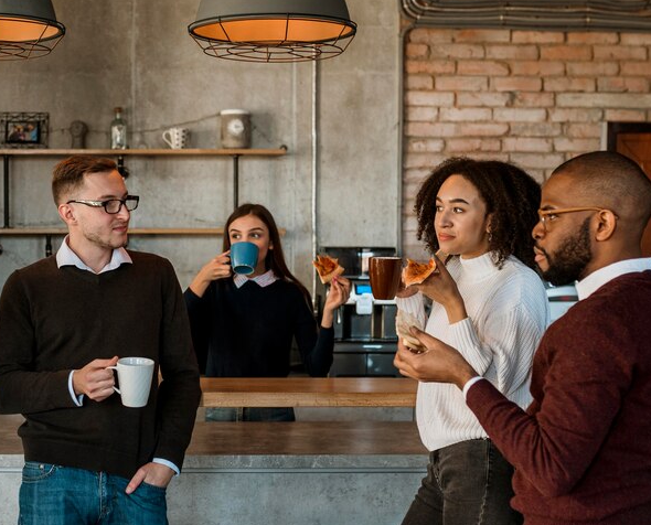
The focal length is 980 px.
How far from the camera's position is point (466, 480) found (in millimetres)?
1979

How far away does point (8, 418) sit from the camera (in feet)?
12.5

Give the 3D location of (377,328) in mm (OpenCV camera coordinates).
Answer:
(288, 360, 5405)

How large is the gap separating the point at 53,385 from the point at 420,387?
79 cm

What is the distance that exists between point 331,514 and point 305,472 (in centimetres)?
16

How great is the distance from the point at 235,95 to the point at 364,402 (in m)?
3.41

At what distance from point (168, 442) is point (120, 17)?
419 cm

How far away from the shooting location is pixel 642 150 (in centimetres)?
608

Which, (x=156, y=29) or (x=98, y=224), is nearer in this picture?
(x=98, y=224)

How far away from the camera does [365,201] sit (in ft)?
19.4

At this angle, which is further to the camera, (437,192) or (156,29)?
(156,29)

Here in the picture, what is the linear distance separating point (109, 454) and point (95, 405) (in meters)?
0.11

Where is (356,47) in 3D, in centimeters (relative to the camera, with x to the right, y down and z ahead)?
(19, -128, 589)

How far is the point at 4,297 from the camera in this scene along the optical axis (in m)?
2.16

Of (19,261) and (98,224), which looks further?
(19,261)

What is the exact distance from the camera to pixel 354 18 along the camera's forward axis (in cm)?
587

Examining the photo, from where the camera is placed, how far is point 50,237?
19.2 feet

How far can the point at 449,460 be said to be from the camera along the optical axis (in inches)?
79.4

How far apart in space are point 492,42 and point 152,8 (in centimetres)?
204

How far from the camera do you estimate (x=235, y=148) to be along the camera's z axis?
568 cm

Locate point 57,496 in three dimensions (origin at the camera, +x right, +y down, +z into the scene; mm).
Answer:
(-571, 500, 2105)
